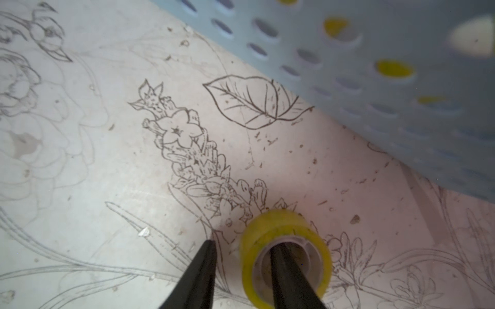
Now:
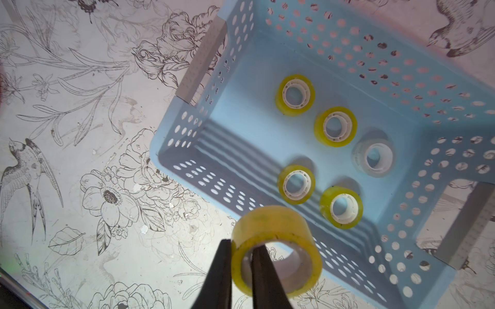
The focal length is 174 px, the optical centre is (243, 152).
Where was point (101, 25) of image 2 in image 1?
out of view
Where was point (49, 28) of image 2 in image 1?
out of view
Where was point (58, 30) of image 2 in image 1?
out of view
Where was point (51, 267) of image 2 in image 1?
out of view
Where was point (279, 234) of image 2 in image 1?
moved
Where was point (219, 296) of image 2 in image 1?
on the gripper
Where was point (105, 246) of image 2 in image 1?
out of view
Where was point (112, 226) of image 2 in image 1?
out of view
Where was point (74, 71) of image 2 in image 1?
out of view
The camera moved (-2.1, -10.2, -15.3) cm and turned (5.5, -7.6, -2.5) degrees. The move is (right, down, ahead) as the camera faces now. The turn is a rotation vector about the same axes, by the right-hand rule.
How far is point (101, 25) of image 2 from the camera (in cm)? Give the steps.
In image 1: out of view, so can't triangulate
Depth by eye: about 24.9 cm
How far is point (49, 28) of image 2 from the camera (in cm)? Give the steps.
In image 1: out of view, so can't triangulate
Depth by eye: about 25.2 cm
